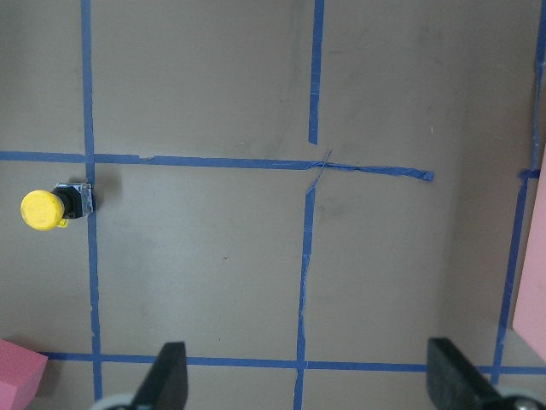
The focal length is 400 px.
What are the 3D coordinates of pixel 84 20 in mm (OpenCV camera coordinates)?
(-199, -194, 412)

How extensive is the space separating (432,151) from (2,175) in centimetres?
47.8

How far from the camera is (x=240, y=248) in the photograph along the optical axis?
0.452 metres

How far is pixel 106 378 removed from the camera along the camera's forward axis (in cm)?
47.7

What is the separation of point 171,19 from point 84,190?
20.2 centimetres

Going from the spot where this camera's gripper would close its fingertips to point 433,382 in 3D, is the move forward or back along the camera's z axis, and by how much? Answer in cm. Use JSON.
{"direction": "back", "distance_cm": 2.1}

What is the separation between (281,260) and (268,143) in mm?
133

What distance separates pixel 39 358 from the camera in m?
0.466

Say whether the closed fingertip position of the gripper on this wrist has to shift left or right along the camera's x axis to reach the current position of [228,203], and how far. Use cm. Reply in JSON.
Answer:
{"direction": "left", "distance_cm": 6.3}

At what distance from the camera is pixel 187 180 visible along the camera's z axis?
0.440 metres

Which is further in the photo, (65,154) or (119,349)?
(119,349)

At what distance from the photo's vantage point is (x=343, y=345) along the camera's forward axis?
0.472 m

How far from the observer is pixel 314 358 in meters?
0.474

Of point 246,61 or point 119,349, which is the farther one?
point 119,349

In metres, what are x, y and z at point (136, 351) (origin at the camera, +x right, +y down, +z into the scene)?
(-0.163, 0.173, 0.472)

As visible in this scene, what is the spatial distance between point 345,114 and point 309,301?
0.216 m

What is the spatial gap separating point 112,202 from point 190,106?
0.455 ft

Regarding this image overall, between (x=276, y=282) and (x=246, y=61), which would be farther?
(x=276, y=282)

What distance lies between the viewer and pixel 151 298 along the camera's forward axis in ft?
1.514

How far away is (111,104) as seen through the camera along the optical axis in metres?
0.426

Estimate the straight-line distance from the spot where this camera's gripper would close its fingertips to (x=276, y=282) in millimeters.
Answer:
300

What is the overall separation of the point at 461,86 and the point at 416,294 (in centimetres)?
23.7

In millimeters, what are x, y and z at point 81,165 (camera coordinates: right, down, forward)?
(-213, -45, 437)

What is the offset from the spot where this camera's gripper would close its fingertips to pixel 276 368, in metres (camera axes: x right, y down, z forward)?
(-0.009, 0.137, 0.316)

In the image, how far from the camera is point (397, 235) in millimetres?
451
